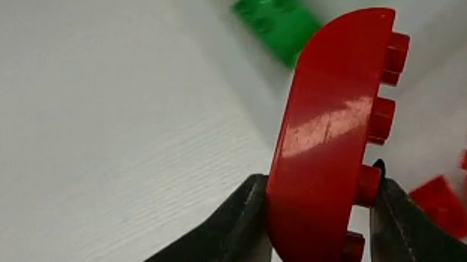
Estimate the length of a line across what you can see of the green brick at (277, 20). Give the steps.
Physical span ~ 2.9 cm
Opposite edges: (260, 38), (298, 0)
Span in the image = sqrt((298 - 260)**2 + (38 - 0)**2) = 54 px
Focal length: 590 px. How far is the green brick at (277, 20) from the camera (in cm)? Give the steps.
Depth = focal length * physical span / span in the image = 590 * 2.9 / 54 = 31.7 cm
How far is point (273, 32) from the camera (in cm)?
32.1
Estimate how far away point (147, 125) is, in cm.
36.6
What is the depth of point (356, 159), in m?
0.12
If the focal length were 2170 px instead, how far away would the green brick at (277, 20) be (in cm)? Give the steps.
Depth = focal length * physical span / span in the image = 2170 * 2.9 / 54 = 116.5 cm
